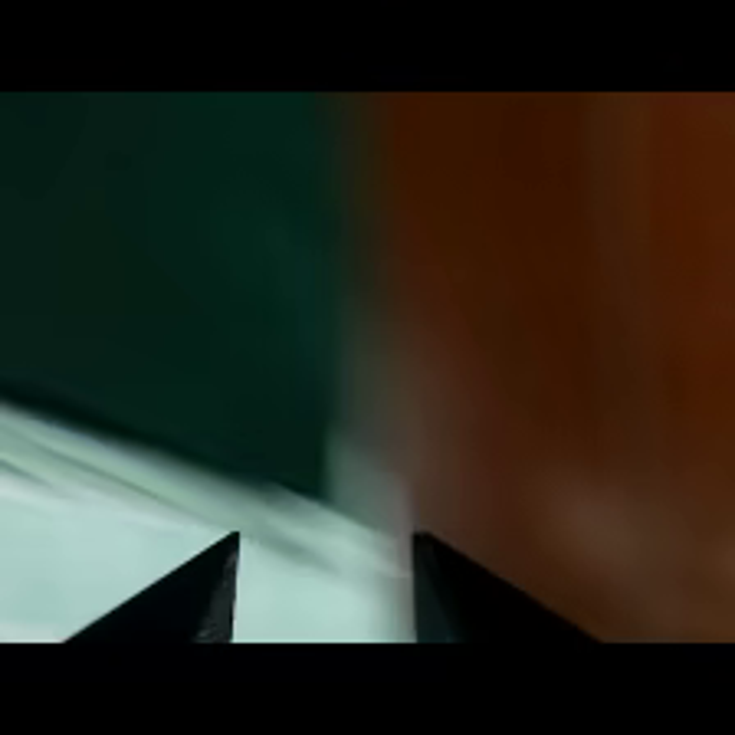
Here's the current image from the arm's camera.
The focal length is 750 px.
### Let me know whether the point at (352,579) is farther from the camera than 70 centimetres. Yes or no?
No

### Let me know whether the point at (244,172) is farther from the camera than 90 centimetres. Yes or no?
No

### Let me know whether the point at (47,129) is farther from the camera than 20 centimetres. Yes or no?
Yes

### Let me know whether the point at (339,536) is farther from the camera than 70 centimetres. Yes or no?
No

### Let me know whether the point at (428,415) is farther from the camera than 84 centimetres. Yes or no?
No

### Let me know whether the point at (132,467) is farther from the camera than 80 centimetres. Yes or no?
No

### Depth reading at the point at (352,438)? Measure in centimeters.
~38.9 centimetres

### How distant is the point at (352,438) from the point at (339,536)? Measure in centimeters.
~5.1 centimetres

